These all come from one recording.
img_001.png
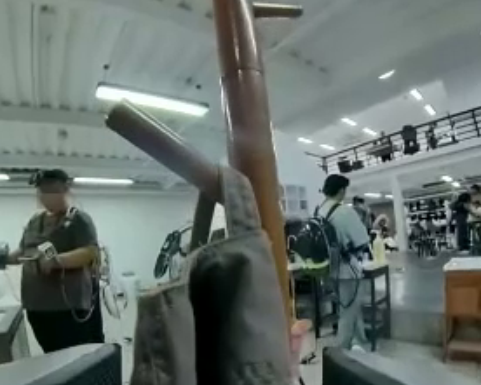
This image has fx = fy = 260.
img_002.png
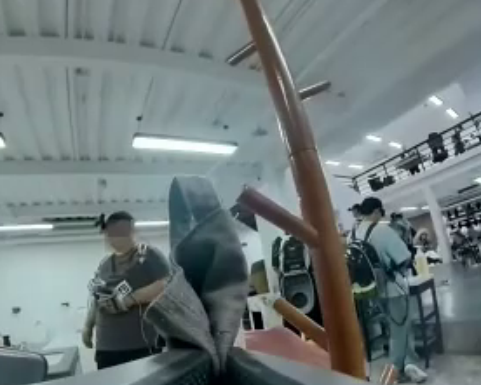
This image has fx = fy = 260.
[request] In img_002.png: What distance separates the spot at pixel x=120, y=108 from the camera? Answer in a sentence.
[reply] Relative to the camera, the spot at pixel x=120, y=108 sits at a depth of 3.01 metres.
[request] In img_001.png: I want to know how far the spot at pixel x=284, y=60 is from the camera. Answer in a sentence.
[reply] The estimated depth of the spot at pixel x=284, y=60 from the camera is 3.13 metres.
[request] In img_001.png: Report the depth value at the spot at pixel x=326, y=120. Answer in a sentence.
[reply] The z-distance from the camera to the spot at pixel x=326, y=120 is 4.60 metres.
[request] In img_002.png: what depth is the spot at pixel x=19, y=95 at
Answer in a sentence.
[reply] The spot at pixel x=19, y=95 lies at roughly 2.27 metres from the camera.
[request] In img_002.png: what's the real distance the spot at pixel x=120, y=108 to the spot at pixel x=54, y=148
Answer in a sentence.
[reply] The spot at pixel x=120, y=108 and the spot at pixel x=54, y=148 sit about 1.34 metres from each other.
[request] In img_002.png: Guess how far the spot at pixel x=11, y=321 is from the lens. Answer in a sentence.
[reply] As far as I can tell, the spot at pixel x=11, y=321 is 4.16 metres from the camera.
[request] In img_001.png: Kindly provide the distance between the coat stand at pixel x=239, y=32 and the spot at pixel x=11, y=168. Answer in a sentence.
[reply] A straight line from the coat stand at pixel x=239, y=32 to the spot at pixel x=11, y=168 would be 6.10 metres long.
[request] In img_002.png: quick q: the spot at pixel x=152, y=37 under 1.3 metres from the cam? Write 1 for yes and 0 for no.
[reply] 0
